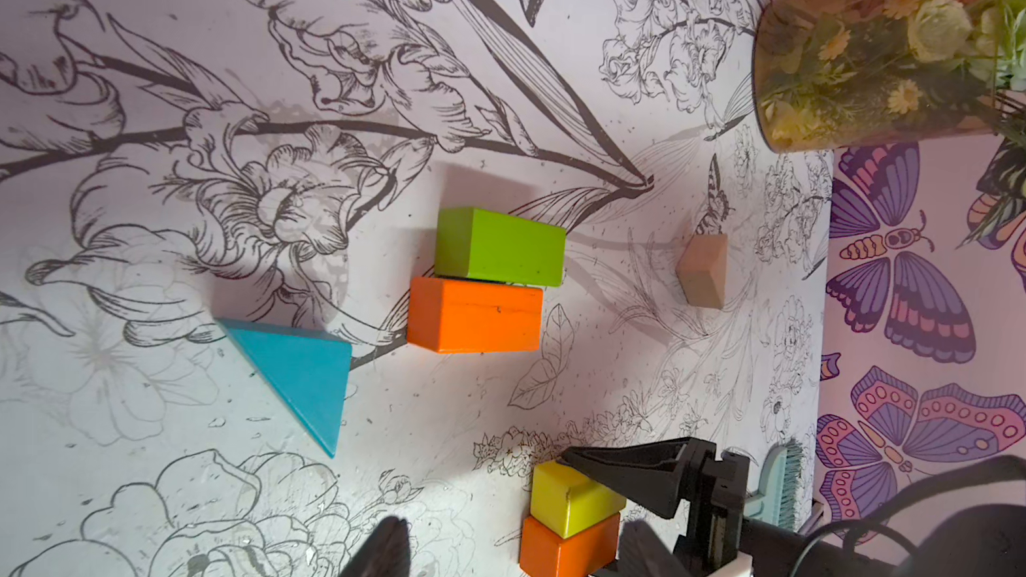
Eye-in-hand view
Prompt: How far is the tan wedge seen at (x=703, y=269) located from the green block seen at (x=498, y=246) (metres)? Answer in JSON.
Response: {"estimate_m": 0.212}

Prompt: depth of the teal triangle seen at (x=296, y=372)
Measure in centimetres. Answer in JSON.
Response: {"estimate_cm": 15.1}

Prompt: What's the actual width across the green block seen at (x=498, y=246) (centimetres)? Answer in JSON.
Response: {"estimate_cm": 3.0}

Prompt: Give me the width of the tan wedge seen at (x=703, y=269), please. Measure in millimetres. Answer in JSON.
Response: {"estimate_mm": 39}

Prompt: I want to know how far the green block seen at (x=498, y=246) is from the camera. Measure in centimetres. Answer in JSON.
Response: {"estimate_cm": 20.5}

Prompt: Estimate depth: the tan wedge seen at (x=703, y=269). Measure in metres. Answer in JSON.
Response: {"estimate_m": 0.349}

